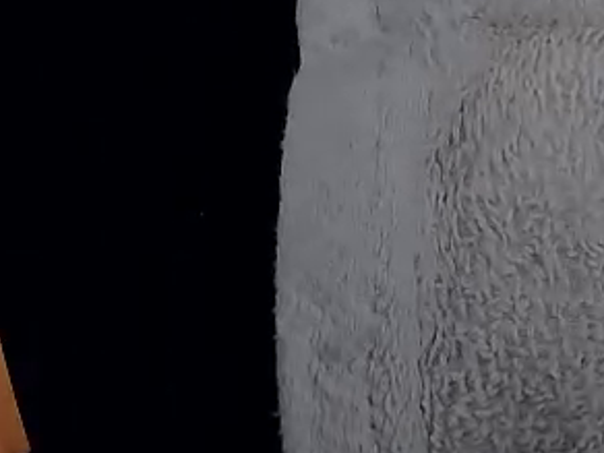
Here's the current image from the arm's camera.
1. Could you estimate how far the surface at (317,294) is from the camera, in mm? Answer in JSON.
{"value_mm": 139}
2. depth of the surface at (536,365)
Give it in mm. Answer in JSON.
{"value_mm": 138}
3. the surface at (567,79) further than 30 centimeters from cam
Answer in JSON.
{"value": false}
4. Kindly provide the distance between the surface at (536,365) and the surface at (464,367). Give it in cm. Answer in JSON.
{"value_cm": 0.9}
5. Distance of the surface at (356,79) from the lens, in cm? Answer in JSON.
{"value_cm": 15.3}
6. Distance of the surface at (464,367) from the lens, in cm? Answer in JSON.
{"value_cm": 13.8}
